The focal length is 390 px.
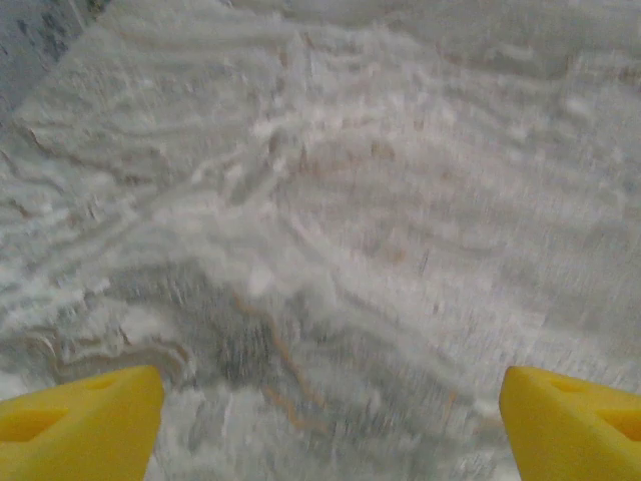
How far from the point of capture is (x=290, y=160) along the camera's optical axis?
22.8 cm

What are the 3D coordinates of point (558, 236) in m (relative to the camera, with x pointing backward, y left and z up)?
(-0.199, -0.119, 0.002)

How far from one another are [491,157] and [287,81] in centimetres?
14.4

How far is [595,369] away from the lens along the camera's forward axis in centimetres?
16.1

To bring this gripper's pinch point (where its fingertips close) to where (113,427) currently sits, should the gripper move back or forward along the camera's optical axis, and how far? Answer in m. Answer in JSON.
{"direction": "back", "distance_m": 0.018}

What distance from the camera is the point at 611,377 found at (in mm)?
159

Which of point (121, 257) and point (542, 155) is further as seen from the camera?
point (542, 155)

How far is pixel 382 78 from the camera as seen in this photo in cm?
27.4

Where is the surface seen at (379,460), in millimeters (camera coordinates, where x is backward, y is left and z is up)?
(-142, -20, -80)

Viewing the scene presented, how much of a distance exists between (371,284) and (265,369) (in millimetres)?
60

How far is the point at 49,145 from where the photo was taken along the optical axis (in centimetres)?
23.4

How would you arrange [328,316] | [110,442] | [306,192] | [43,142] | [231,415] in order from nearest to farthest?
[110,442]
[231,415]
[328,316]
[306,192]
[43,142]

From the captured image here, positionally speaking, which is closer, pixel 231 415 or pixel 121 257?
pixel 231 415

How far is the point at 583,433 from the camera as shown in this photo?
0.210ft

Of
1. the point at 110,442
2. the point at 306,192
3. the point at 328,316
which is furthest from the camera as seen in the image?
the point at 306,192

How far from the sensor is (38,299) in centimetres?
17.7

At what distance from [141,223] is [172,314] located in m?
0.06

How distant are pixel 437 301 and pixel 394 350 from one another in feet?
0.10

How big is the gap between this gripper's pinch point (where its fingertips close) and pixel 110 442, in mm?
46

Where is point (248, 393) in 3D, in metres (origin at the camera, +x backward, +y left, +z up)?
(-0.155, 0.030, -0.060)

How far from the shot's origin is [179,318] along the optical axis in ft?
0.57

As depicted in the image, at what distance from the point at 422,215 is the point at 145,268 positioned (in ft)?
0.46

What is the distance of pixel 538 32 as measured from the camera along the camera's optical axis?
1.025 ft

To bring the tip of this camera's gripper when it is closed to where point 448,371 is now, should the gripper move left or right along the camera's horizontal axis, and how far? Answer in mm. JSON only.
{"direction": "right", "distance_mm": 49}

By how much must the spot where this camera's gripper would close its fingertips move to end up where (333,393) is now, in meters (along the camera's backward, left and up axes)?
(-0.062, -0.002, -0.025)

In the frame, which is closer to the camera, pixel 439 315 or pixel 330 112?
pixel 439 315

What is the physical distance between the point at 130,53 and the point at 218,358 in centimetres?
25.0
